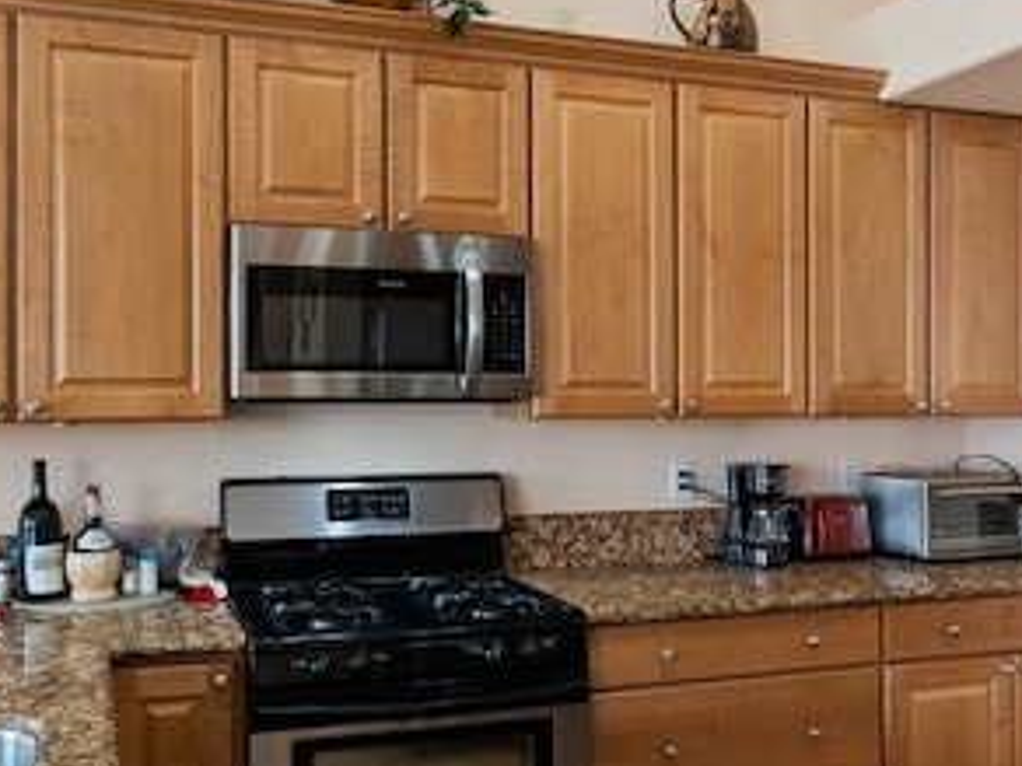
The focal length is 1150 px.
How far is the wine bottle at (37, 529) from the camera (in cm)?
269.7
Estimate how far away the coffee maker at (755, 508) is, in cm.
330.2
